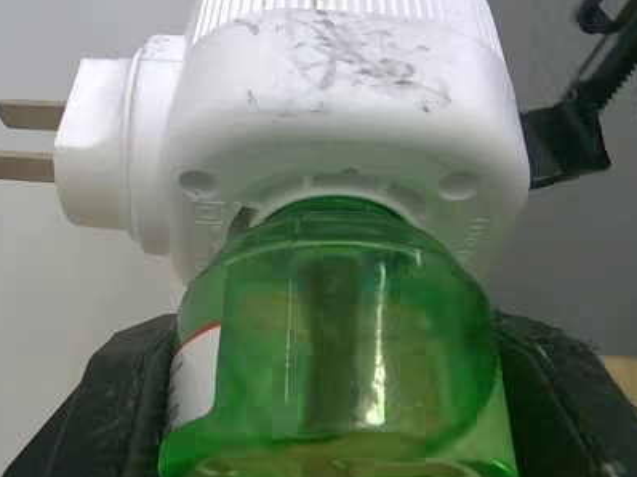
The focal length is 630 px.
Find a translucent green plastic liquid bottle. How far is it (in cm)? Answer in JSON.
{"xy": [338, 407], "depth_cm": 6.2}
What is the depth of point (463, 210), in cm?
8.8
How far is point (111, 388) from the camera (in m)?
0.072
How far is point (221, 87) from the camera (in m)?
0.080
